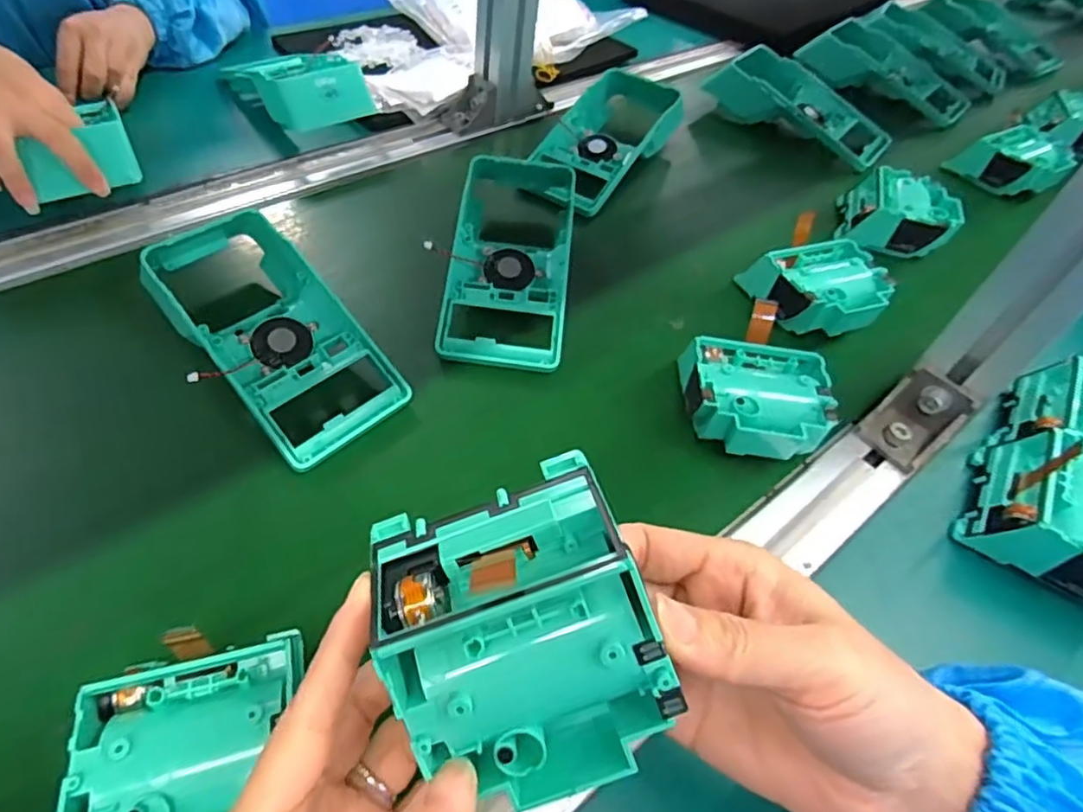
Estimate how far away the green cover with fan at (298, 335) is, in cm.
38.0
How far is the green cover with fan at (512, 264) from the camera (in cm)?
44.4
